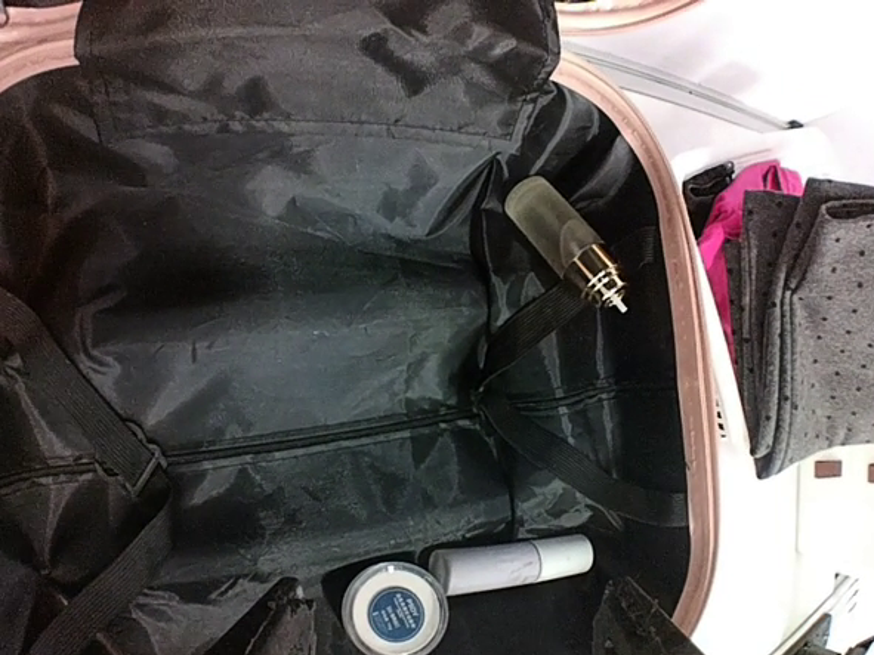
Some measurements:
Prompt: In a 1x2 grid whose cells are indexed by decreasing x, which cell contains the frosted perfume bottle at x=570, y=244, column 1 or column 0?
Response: Column 0.

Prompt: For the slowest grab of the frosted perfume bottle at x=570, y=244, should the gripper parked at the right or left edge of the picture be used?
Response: Left.

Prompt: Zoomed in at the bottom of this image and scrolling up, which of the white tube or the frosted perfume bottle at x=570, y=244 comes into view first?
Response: The white tube.

